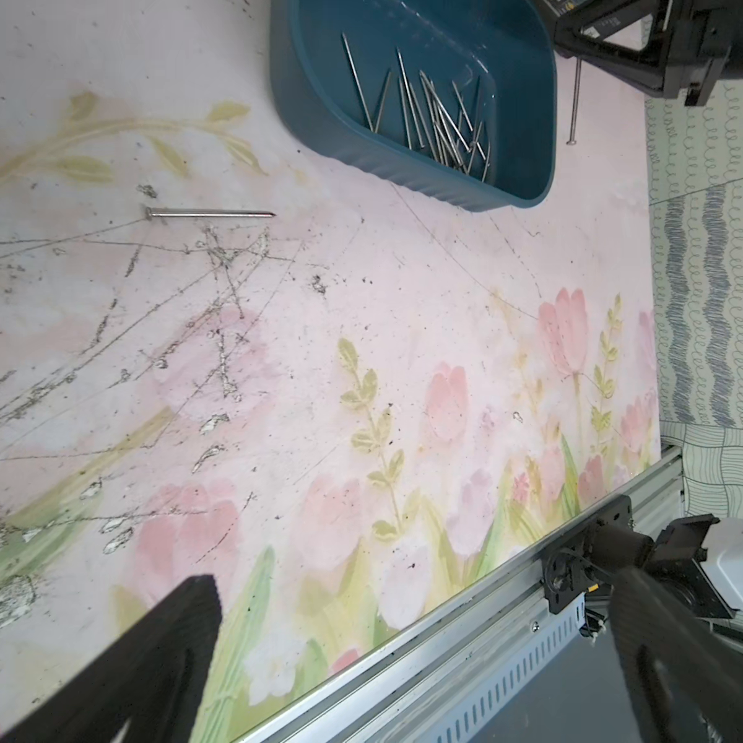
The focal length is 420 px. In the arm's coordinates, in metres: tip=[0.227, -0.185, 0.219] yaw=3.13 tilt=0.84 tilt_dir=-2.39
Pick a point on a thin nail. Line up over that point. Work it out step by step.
Thin nail: at (342, 34)
Going straight down, the gripper lands at: (203, 472)
Error right in the image ≈ 0.079 m
Error up in the image ≈ 0.291 m
Image right, in the arm's axes = (cos(yaw), sin(yaw)) = (cos(3.13), sin(3.13)) = (-1.000, 0.012)
Image up, in the arm's axes = (-sin(yaw), cos(yaw)) = (-0.012, -1.000)
Move = error right × image right + error up × image up = 0.079 × (-1.000, 0.012) + 0.291 × (-0.012, -1.000) = (-0.082, -0.290) m
Goal = tip + move = (0.227, -0.185) + (-0.082, -0.290) = (0.145, -0.475) m
Length of the move = √((-0.082)² + (-0.290)²) = 0.301 m
Already lined up (within 0.02 m)? 0.301 ≥ 0.02, so no
